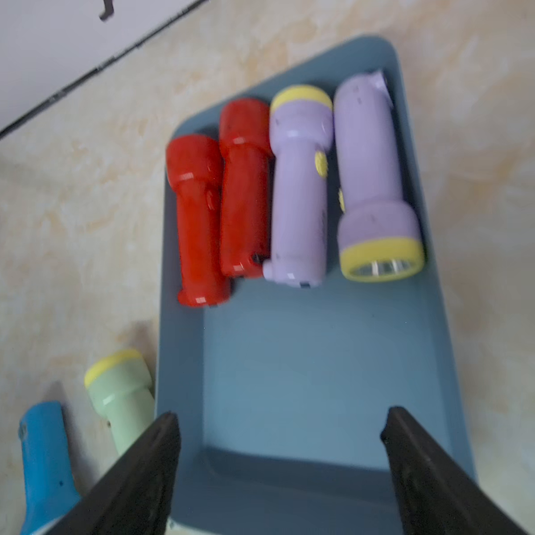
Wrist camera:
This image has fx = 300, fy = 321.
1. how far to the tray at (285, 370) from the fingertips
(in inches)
approximately 4.7 in
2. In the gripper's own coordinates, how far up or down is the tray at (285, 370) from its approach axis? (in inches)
2.9 in down
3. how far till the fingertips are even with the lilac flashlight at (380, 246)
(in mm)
approximately 81 mm
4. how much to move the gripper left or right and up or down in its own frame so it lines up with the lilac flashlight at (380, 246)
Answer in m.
0.050 m right / 0.023 m up
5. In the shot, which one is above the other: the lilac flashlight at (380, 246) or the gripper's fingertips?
the lilac flashlight at (380, 246)
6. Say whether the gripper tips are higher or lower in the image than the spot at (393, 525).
higher
